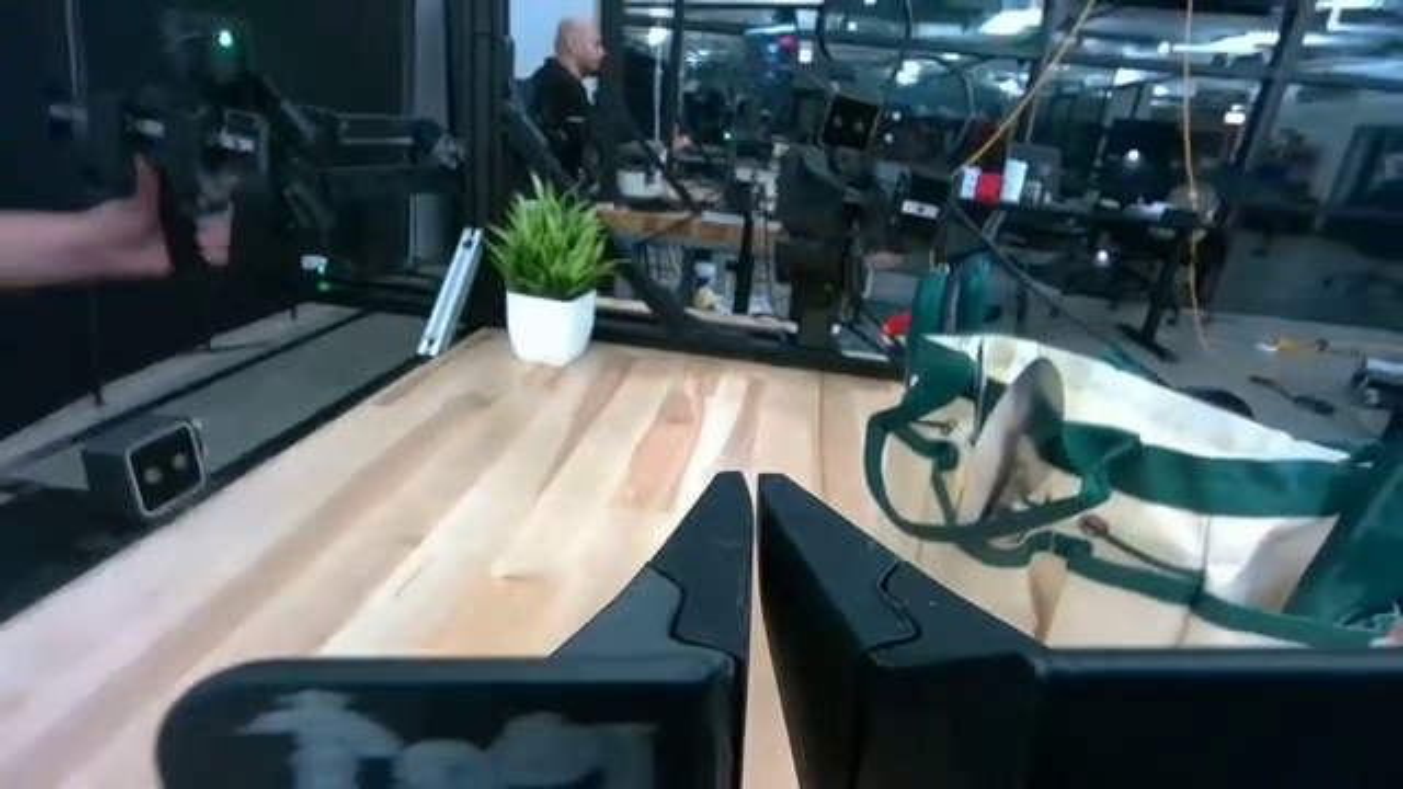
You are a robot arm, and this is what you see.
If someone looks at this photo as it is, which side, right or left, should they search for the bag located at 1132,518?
right
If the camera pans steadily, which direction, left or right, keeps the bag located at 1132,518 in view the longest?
right
